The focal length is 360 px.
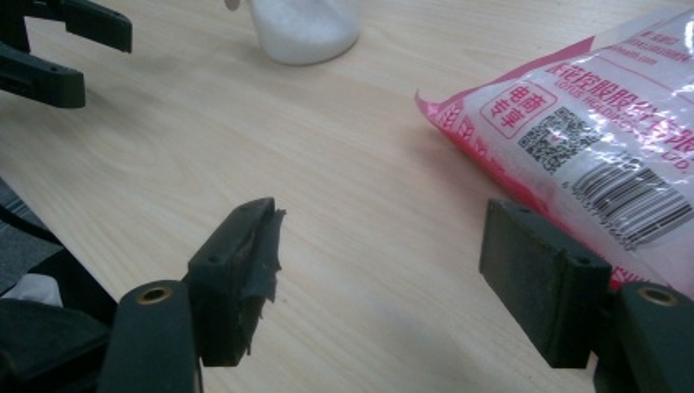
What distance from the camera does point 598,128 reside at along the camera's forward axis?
0.126m

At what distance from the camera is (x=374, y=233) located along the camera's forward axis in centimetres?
16.8

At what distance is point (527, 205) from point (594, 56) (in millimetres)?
66

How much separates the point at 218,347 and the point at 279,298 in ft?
0.278

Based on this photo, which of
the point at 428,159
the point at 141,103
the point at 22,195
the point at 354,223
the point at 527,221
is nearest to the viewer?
the point at 527,221

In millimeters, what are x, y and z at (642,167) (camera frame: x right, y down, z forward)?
(95, -9, 113)

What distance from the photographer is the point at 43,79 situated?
0.589 feet

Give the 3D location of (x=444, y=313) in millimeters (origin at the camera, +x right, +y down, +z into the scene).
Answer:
(39, 47, 141)

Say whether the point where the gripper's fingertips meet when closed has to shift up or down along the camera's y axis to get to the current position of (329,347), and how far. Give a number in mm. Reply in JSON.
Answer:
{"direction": "down", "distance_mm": 52}

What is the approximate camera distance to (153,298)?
65 millimetres

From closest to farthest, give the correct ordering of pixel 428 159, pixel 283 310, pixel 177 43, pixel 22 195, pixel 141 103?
pixel 283 310 → pixel 428 159 → pixel 22 195 → pixel 141 103 → pixel 177 43

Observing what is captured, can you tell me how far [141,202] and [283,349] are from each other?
0.123 metres

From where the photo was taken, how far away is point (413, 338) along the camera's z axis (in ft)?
0.450

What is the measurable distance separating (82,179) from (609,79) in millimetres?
277

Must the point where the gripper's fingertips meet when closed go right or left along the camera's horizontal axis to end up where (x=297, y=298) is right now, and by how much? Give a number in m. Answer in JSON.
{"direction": "left", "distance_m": 0.030}

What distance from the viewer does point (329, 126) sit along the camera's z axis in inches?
8.68

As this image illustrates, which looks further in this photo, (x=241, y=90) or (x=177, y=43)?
(x=177, y=43)

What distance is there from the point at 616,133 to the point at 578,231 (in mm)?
36

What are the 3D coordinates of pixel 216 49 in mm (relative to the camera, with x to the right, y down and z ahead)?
(-110, -125, 301)

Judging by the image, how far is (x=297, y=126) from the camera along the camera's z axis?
0.736 ft

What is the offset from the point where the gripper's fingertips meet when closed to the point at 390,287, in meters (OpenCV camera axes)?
(0.010, 0.032, 0.039)

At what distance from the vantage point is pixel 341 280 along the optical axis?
0.155 metres

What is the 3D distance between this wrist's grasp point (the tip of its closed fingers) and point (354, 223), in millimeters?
62

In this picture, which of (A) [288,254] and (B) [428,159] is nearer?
(A) [288,254]

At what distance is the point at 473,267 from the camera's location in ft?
0.497

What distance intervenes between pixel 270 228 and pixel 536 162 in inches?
4.11

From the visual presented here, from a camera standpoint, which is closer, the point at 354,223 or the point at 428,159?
the point at 354,223
